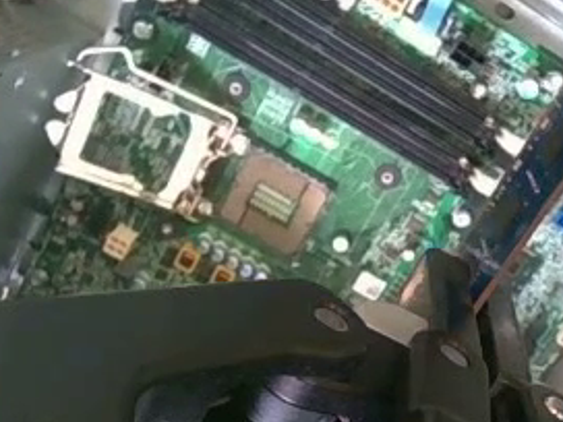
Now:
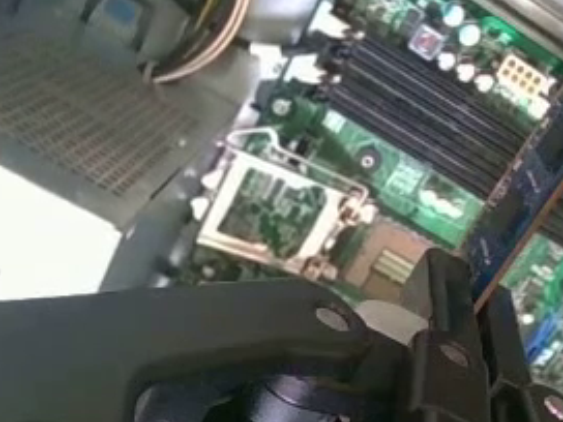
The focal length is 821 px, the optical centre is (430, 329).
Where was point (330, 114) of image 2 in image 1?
[193, 38]
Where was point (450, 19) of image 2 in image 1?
out of view
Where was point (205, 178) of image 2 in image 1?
[58, 101]
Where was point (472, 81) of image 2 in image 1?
out of view
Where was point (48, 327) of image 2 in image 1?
on the gripper
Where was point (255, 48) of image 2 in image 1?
out of view
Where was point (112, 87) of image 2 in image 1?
out of view
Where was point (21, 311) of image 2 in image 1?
on the gripper
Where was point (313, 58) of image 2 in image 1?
out of view
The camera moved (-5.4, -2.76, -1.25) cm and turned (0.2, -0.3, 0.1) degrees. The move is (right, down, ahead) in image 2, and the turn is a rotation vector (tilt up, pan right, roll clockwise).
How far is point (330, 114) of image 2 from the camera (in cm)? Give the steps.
Match in image 1: (193, 38)
Lens distortion: small
Without the rotation = (193, 38) rotated by (-0.2, 0.3, -0.1) degrees = (197, 42)
Parallax in x = 197 − 330 = -133 px
Pixels from centre = 197 − 430 = -233 px
Depth = (focal length × move right − pixels from centre × move ahead) / parallax = (821 × (-5.4) − (-233) × (-1.25)) / (-133) = (-4433.4 − 291.25) / (-133) = -4724.65 / (-133) = 35.5 cm
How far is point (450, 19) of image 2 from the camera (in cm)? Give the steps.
Match in image 1: out of view, so can't triangulate
Estimated depth ≈ 32.6 cm
